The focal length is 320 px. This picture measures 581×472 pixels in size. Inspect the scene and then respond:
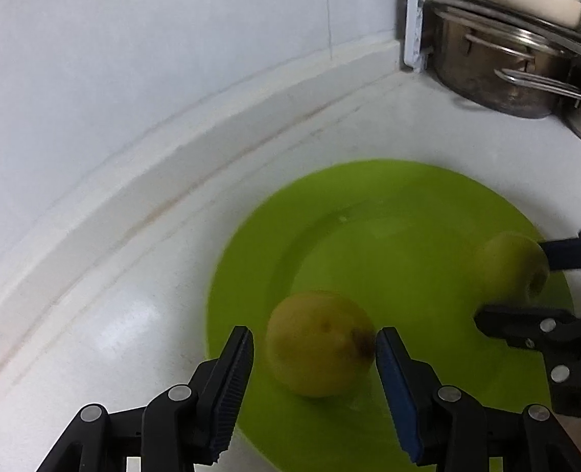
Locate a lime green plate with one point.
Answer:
(398, 225)

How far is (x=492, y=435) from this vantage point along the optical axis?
0.179ft

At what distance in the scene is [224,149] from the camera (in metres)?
0.271

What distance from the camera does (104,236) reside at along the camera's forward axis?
22.3 centimetres

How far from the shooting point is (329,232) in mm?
206

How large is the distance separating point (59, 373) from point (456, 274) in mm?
288

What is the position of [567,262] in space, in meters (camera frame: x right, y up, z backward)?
(0.151, -0.012, -0.122)

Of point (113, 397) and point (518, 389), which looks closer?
point (518, 389)

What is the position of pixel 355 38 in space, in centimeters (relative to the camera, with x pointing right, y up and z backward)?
(7.4, 24.1, -31.9)

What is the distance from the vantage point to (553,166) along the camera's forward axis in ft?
0.772

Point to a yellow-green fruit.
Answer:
[318,341]

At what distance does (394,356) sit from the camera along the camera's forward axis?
9.0cm

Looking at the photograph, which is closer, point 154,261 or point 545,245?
point 545,245

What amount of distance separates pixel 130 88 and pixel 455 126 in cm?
30.6

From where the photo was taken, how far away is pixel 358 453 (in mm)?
116

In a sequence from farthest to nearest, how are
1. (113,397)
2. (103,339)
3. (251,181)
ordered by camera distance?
(251,181)
(103,339)
(113,397)

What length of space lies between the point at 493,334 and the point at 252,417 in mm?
125

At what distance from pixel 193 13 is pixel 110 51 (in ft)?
0.229

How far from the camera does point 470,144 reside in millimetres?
264
